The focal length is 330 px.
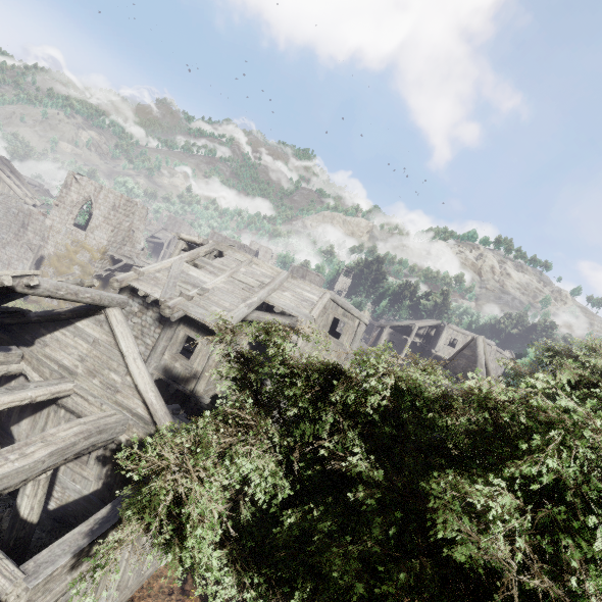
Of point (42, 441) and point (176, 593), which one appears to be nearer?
point (42, 441)

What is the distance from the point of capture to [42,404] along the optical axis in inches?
398

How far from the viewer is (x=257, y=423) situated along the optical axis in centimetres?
577

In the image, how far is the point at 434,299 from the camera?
73.2 metres

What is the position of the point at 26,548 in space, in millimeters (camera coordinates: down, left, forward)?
(5890, 6545, 7789)

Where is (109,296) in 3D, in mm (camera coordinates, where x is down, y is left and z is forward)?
(-136, 5619, 9542)

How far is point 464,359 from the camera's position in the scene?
865 inches

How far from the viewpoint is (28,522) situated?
7.50 m

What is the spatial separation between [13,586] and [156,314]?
9.48 meters

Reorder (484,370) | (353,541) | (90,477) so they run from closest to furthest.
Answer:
(353,541)
(90,477)
(484,370)

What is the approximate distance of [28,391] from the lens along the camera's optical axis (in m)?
8.49

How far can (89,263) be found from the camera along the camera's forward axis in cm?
2721

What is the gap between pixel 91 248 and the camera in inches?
1071

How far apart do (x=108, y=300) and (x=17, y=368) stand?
3.80 meters

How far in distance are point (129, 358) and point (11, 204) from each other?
3703 centimetres

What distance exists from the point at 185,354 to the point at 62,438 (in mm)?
9054

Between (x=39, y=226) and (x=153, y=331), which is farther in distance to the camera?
(x=39, y=226)

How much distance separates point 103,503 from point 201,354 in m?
5.38

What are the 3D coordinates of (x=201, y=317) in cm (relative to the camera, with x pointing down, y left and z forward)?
(64, 376, 1233)

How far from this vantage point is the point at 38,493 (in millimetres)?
7388

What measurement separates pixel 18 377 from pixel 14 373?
0.45 metres

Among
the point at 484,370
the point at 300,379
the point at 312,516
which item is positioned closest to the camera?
the point at 312,516

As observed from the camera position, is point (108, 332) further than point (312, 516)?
Yes
